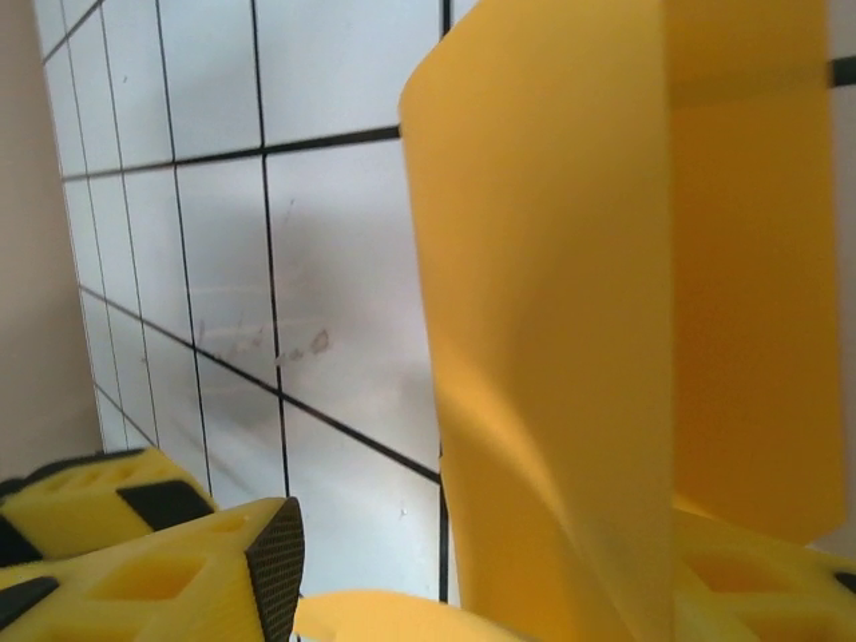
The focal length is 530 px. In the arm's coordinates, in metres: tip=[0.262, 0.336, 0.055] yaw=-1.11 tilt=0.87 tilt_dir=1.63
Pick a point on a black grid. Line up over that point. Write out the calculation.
Black grid: at (262, 150)
Spot straight below the gripper: (529, 476)
Error right in the picture ≈ -0.138 m
Error up in the picture ≈ 0.085 m
Picture right, in the arm's axes = (cos(yaw), sin(yaw)) = (cos(-1.11), sin(-1.11)) = (0.445, -0.896)
Picture up, in the arm's axes = (-sin(yaw), cos(yaw)) = (0.896, 0.445)
Move = error right × picture right + error up × picture up = -0.138 × (0.445, -0.896) + 0.085 × (0.896, 0.445) = (0.015, 0.161) m
Target = tip + move = (0.262, 0.336) + (0.015, 0.161) = (0.277, 0.497) m
Length of the move = √(0.015² + 0.161²) = 0.162 m
Lined up to begin with (within 0.02 m)? 0.162 ≥ 0.02, so no
